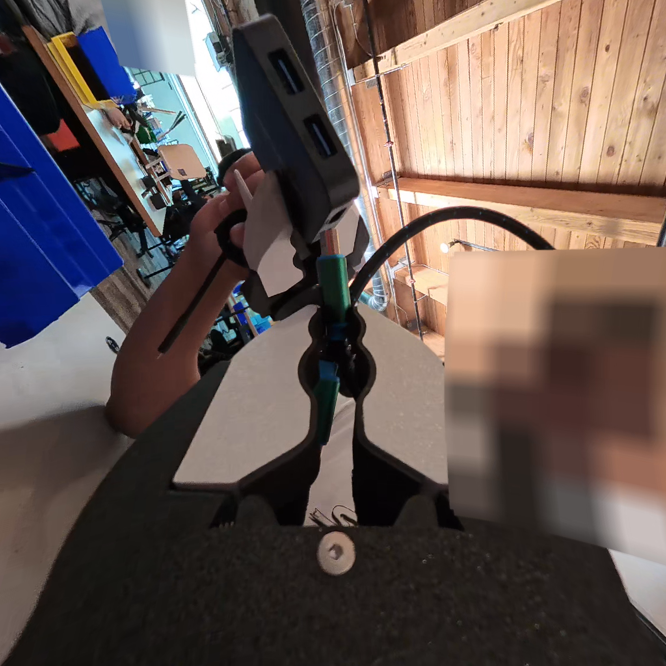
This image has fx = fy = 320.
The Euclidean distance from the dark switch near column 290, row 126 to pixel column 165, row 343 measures 226 millimetres.
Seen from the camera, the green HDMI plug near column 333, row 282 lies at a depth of 124 millimetres.
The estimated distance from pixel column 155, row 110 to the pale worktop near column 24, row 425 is 3904 millimetres.
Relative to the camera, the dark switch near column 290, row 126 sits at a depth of 103 millimetres.
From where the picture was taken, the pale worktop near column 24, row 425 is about 300 millimetres away.
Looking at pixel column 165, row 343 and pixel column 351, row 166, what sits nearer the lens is pixel column 351, row 166.
